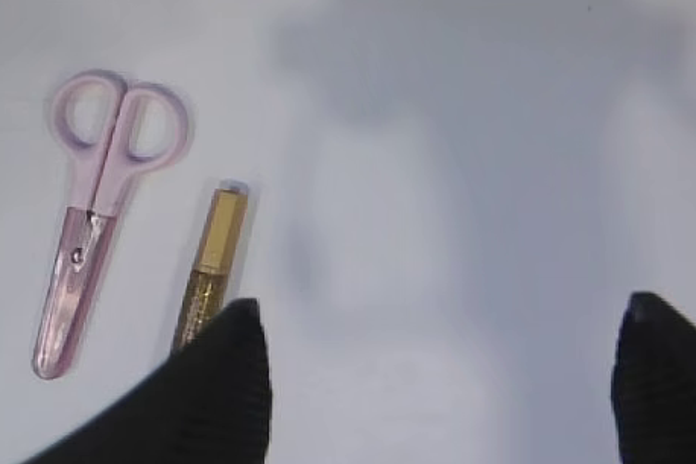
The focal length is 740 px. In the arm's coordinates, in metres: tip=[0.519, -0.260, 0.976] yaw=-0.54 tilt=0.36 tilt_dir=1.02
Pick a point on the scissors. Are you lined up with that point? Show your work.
Scissors: pixel (105, 166)
Spot straight below the gripper: (427, 190)
Error right in the image ≈ -0.128 m
Error up in the image ≈ 0.011 m
Image right, in the arm's axes = (cos(yaw), sin(yaw)) = (cos(-0.54), sin(-0.54)) = (0.858, -0.514)
Image up, in the arm's axes = (-sin(yaw), cos(yaw)) = (0.514, 0.858)
Move = error right * image right + error up * image up = -0.128 * (0.858, -0.514) + 0.011 * (0.514, 0.858) = (-0.104, 0.075) m
Target = tip + move = (0.519, -0.260) + (-0.104, 0.075) = (0.415, -0.185) m
Length of the move = sqrt((-0.104)^2 + 0.075^2) = 0.128 m
Lined up (within 0.02 m)? 0.128 >= 0.02, so no
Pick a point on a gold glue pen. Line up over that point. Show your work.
Gold glue pen: pixel (227, 210)
Spot straight below the gripper: (427, 190)
Error right in the image ≈ -0.079 m
Error up in the image ≈ -0.006 m
Image right, in the arm's axes = (cos(yaw), sin(yaw)) = (cos(-0.54), sin(-0.54)) = (0.858, -0.514)
Image up, in the arm's axes = (-sin(yaw), cos(yaw)) = (0.514, 0.858)
Move = error right * image right + error up * image up = -0.079 * (0.858, -0.514) + (-0.006) * (0.514, 0.858) = (-0.071, 0.035) m
Target = tip + move = (0.519, -0.260) + (-0.071, 0.035) = (0.448, -0.225) m
Length of the move = sqrt((-0.071)^2 + 0.035^2) = 0.079 m
Lined up to begin with (within 0.02 m)? 0.079 >= 0.02, so no
